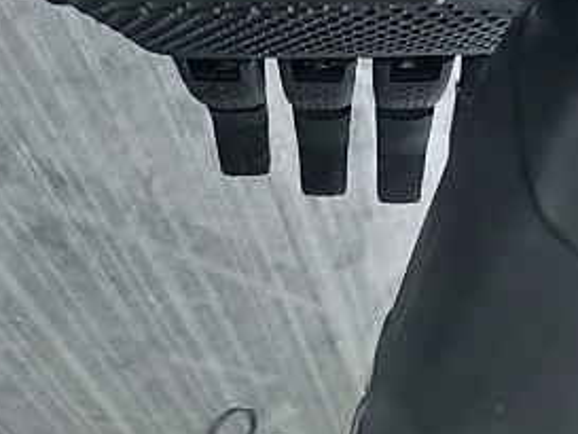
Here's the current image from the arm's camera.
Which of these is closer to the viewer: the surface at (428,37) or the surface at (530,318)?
the surface at (530,318)
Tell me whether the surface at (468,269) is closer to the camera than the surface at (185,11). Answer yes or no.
yes
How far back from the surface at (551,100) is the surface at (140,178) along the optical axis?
67.2 centimeters
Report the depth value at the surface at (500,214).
5.9 centimeters
